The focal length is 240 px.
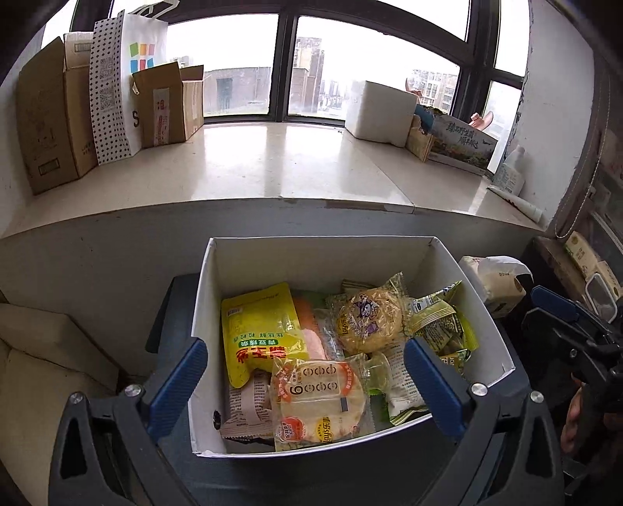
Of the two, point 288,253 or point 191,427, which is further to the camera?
point 288,253

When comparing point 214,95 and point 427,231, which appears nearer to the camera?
point 427,231

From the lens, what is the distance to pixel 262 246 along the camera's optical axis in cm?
25.6

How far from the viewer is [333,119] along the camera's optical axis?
70.8 centimetres

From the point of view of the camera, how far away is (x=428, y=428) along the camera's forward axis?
22.0cm

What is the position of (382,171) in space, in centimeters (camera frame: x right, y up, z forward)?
(14.5, 19.0, 42.1)

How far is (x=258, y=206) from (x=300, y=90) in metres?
0.619

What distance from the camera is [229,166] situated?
1.174ft

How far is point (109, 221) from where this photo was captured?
25.4cm

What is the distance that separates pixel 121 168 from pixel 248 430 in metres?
0.525

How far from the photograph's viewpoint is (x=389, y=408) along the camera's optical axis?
20.5 centimetres

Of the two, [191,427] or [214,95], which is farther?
[214,95]

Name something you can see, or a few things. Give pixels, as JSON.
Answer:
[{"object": "window sill", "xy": [273, 167]}, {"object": "paper bag", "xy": [121, 82]}]

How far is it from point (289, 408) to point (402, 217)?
0.989 feet

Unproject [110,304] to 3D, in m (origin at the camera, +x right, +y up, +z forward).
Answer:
(-0.408, -0.072, 0.368)

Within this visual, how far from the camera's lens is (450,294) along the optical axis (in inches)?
9.63

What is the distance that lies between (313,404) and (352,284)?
0.582 ft

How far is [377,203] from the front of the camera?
32.1 centimetres
